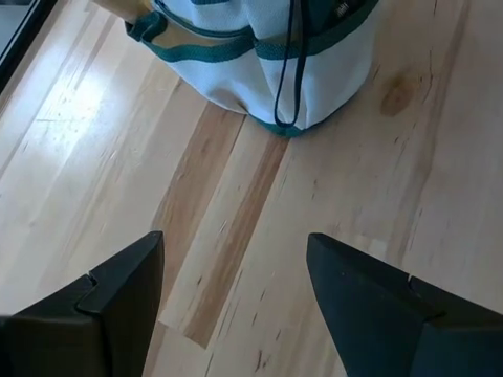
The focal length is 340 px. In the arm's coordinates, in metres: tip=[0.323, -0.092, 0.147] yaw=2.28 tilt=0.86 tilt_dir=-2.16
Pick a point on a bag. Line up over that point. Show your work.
Bag: at (226, 42)
Spot straight below the gripper: (281, 311)
Offset right in the image ≈ -0.005 m
Offset up in the image ≈ 0.132 m
Image right, in the arm's axes = (cos(yaw), sin(yaw)) = (cos(2.28), sin(2.28)) = (-0.651, 0.759)
Image up, in the arm's axes = (-sin(yaw), cos(yaw)) = (-0.759, -0.651)
Move = offset right × image right + offset up × image up = -0.005 × (-0.651, 0.759) + 0.132 × (-0.759, -0.651) = (-0.097, -0.090) m
New position = tip + move = (0.323, -0.092) + (-0.097, -0.090) = (0.226, -0.182) m
Length of the move = √((-0.097)² + (-0.090)²) = 0.132 m
Lined up before moving (within 0.02 m)? 0.132 ≥ 0.02, so no
